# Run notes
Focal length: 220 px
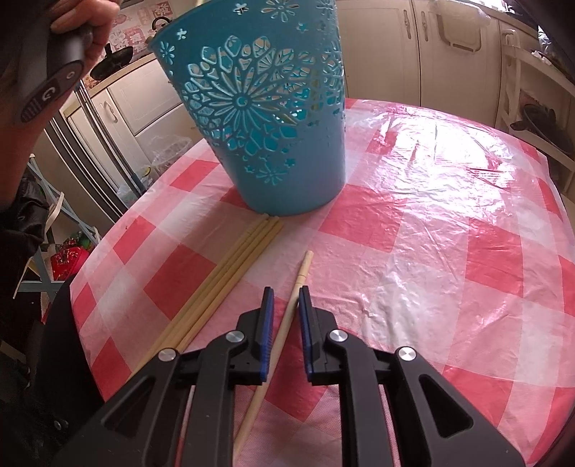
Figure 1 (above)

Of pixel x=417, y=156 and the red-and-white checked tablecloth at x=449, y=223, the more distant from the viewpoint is pixel x=417, y=156.
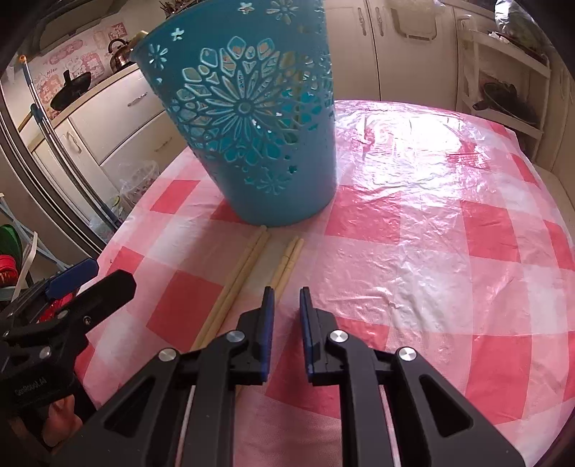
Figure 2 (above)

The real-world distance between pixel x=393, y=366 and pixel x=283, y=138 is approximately 12 cm.
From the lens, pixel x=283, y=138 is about 11 cm away.
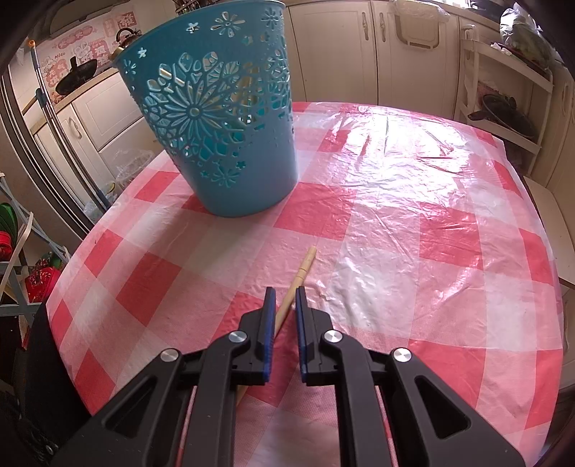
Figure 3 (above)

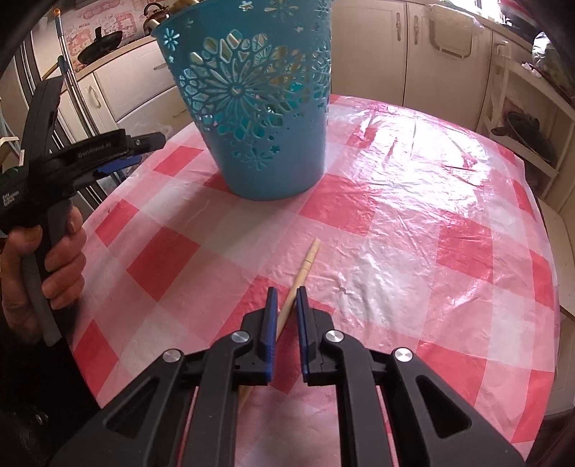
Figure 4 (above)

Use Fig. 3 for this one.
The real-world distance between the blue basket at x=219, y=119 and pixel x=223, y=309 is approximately 12 cm.
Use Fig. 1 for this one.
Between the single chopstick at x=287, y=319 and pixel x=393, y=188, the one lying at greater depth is pixel x=393, y=188.
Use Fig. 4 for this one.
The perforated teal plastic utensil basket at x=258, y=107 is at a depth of 11 cm.
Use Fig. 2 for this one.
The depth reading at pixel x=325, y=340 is 8 cm.
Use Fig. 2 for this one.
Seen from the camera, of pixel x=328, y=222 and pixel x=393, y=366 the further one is pixel x=328, y=222.
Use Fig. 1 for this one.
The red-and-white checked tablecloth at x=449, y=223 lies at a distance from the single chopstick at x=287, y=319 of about 13 cm.
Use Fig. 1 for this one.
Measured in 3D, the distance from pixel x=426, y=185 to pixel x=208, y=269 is 19 cm.
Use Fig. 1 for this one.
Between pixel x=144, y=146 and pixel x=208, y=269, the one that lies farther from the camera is pixel x=144, y=146.
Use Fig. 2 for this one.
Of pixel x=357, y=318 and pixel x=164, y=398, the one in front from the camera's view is pixel x=164, y=398.
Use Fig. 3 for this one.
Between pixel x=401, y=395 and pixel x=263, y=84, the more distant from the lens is pixel x=263, y=84.
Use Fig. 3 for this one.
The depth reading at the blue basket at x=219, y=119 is 11 cm.
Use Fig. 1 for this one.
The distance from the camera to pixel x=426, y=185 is 16 cm.
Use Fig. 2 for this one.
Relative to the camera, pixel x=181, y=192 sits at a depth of 24 cm.
